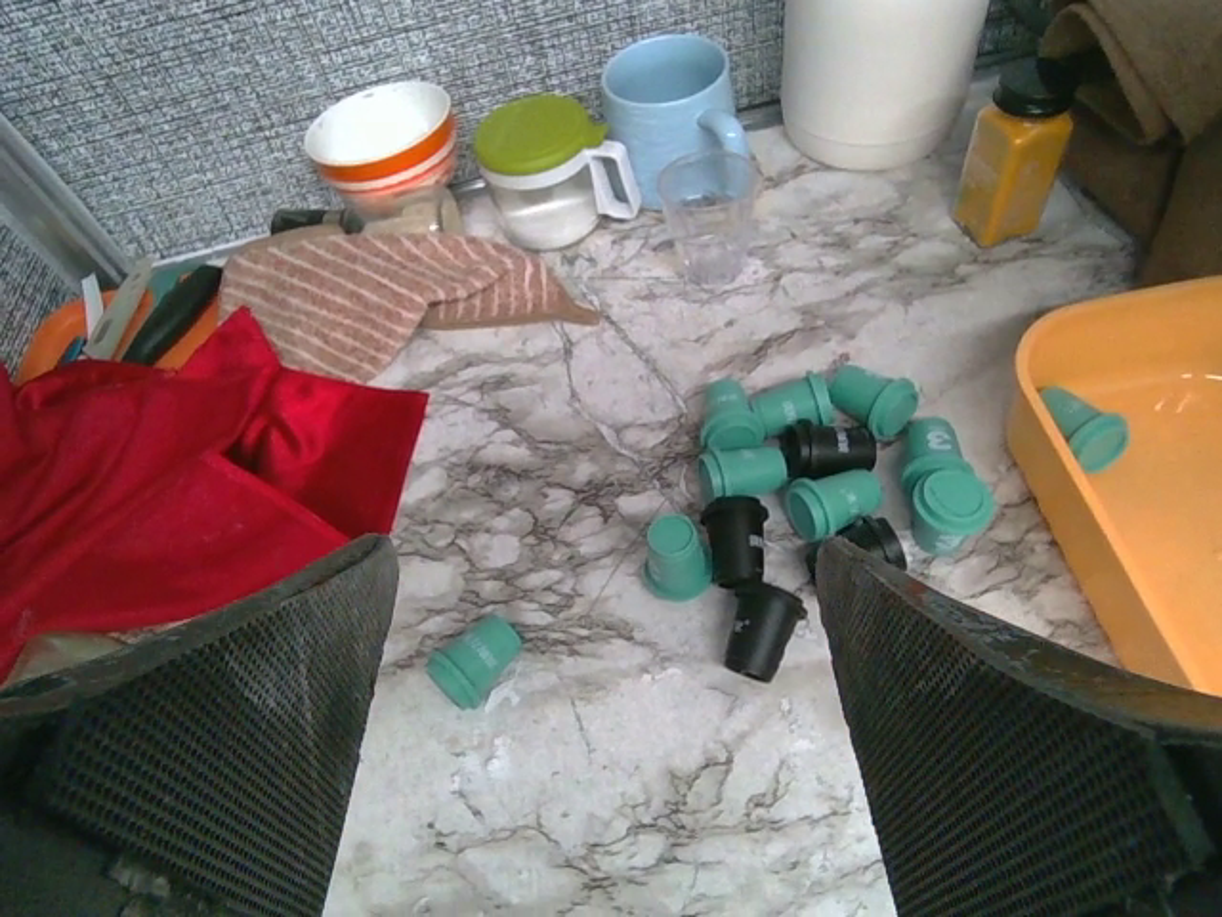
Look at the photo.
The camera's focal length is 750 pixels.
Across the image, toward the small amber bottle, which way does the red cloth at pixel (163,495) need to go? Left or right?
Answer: right
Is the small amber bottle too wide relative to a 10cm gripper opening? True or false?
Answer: false
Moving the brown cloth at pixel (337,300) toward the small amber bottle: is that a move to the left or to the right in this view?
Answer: right
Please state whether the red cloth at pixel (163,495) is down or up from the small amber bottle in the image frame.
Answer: down
